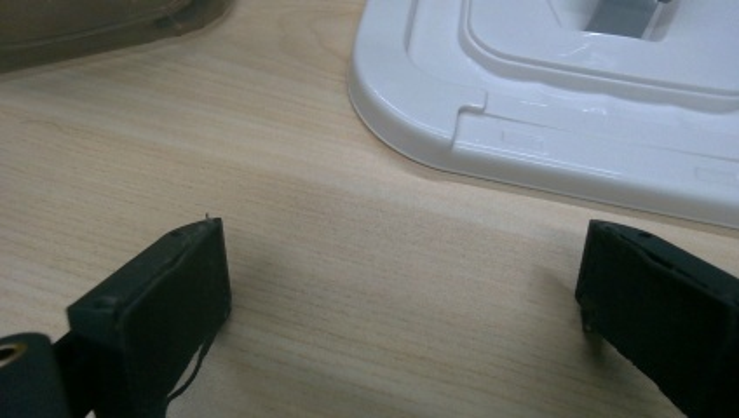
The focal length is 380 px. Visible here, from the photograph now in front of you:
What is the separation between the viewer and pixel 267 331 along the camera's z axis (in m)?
0.093

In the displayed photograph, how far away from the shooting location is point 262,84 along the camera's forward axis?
0.435ft

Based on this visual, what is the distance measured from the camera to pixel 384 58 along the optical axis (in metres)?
0.120

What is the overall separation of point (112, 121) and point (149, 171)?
0.027m

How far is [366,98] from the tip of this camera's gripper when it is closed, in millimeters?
41

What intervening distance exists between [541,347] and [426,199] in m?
0.048

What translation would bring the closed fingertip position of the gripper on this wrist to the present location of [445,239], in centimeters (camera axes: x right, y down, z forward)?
(1.2, 0.2, -0.7)

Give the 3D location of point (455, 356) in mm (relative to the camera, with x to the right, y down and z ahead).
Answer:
(21, 35, 91)

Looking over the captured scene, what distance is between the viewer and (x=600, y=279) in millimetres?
77

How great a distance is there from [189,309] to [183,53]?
0.112 m

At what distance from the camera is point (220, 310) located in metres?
0.079

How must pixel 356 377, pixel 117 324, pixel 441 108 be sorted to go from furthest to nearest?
pixel 441 108
pixel 356 377
pixel 117 324

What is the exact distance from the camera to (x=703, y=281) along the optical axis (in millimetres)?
59

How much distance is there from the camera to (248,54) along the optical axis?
0.459 ft

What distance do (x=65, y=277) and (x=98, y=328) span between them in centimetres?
6.6

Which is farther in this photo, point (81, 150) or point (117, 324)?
point (81, 150)

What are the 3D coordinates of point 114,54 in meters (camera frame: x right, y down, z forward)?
(-0.095, -0.057, 0.140)

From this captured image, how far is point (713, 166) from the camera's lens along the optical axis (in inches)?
4.12

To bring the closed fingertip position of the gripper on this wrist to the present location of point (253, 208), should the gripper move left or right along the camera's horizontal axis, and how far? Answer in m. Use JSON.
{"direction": "left", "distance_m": 0.042}

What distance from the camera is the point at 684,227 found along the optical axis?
0.350ft

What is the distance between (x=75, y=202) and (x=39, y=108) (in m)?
0.044

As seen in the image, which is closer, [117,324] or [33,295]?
[117,324]

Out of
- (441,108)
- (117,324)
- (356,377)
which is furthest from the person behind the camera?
(441,108)

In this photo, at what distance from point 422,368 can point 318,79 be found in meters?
0.100

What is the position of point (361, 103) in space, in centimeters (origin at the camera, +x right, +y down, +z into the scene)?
(-0.2, -3.3, 11.9)

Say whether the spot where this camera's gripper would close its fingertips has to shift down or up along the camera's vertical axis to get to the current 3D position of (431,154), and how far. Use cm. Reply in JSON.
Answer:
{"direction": "up", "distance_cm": 2.2}

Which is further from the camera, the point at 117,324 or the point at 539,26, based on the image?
the point at 539,26
